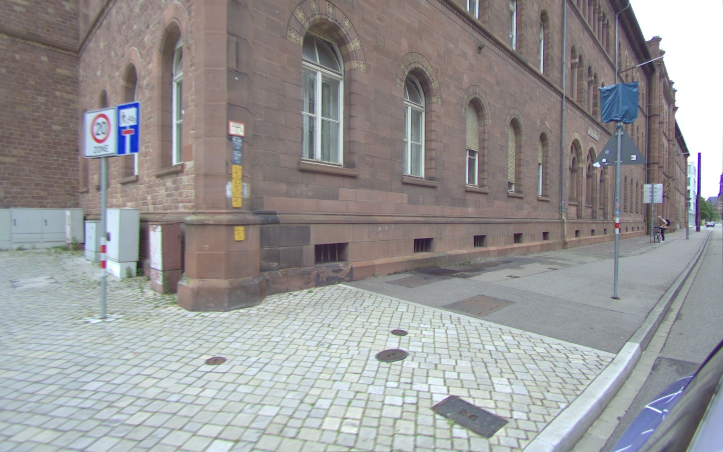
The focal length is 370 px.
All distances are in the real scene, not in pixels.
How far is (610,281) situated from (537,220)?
7.14 m

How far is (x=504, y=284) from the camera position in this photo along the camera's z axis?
748cm

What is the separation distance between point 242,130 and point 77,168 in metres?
12.1

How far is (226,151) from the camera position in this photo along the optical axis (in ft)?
17.8

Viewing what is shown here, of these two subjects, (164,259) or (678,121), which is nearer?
(164,259)

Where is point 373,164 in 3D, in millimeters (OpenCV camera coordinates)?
(375, -1219, 8270)

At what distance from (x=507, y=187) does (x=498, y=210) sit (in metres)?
1.06

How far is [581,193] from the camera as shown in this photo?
2099cm

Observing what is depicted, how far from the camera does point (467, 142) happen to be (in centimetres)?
1191

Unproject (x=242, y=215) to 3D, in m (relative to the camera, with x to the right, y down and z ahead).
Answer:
(-1.69, -0.09, 5.53)

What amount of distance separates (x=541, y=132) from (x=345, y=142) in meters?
11.6

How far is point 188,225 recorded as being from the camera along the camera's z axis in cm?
549

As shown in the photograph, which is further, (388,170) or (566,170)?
(566,170)

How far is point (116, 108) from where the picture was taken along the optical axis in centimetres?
480

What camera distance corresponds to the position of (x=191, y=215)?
5494 millimetres

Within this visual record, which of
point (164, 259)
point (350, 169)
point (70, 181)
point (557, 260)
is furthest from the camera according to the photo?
point (70, 181)

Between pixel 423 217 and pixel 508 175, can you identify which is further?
pixel 508 175

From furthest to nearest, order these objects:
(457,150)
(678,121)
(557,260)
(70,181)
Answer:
(678,121) → (70,181) → (557,260) → (457,150)

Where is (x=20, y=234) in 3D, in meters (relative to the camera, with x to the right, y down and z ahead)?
(-11.22, 0.41, 12.47)

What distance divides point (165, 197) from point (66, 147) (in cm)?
930

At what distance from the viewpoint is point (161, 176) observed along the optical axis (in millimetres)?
7789

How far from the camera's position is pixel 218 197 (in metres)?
5.39

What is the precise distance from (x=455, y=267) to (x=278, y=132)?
19.1 ft
